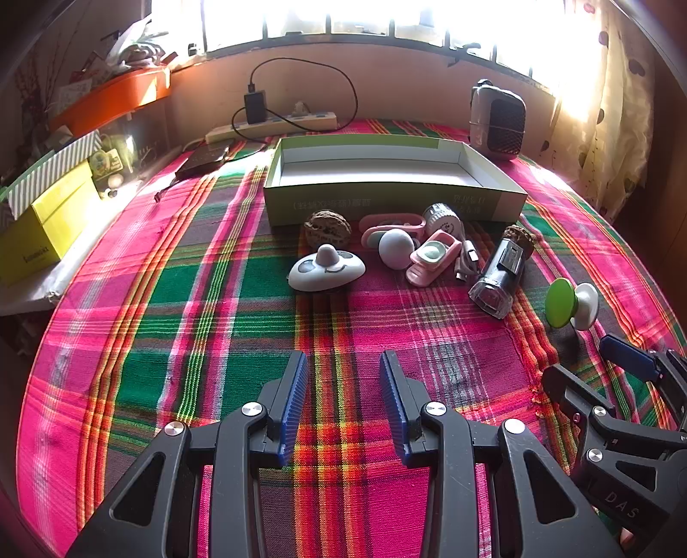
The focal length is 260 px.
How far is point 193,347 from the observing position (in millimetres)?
132

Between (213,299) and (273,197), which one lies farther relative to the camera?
(273,197)

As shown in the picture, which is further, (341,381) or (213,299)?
(213,299)

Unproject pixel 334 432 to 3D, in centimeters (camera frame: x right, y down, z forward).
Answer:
(-0.4, 6.2, 10.5)

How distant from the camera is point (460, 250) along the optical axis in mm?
170

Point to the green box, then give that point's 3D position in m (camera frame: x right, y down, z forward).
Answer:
[386,201], at (0.033, -0.070, 0.196)

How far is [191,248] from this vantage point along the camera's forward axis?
0.632ft

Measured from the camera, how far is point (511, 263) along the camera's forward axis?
0.486 ft

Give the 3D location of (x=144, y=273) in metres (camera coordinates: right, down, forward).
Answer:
(-0.165, -0.015, 0.173)

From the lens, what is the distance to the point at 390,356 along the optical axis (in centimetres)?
11.1

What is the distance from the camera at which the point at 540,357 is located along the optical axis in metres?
0.124

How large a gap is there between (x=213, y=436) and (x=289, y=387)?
3.3cm

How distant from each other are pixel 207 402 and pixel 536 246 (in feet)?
0.921

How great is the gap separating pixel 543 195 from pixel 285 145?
36.5 centimetres

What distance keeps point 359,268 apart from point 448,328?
0.061m

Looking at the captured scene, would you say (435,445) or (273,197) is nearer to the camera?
(435,445)

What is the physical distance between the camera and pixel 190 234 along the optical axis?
20.6cm

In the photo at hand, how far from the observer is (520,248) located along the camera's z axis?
165mm
